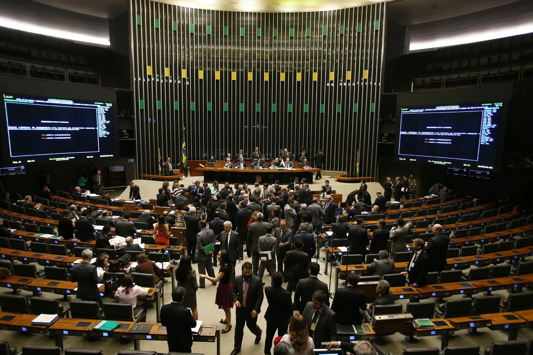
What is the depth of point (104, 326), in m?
4.244
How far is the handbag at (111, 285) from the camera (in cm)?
503.1
